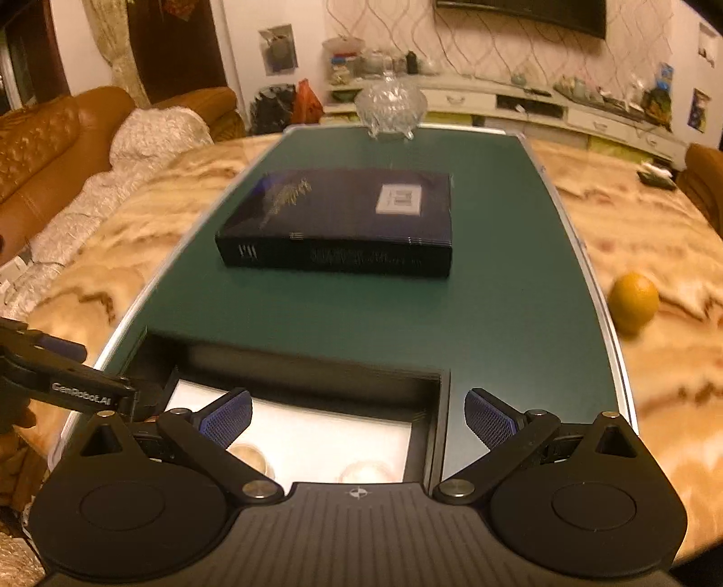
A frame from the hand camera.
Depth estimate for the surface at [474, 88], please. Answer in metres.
1.509 metres

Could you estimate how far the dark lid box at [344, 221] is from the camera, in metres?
0.357 metres

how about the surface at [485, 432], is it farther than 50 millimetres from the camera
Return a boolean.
true

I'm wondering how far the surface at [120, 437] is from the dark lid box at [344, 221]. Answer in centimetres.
32.3 centimetres

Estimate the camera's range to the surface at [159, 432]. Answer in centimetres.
7.5 centimetres

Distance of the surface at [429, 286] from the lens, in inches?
13.7 inches

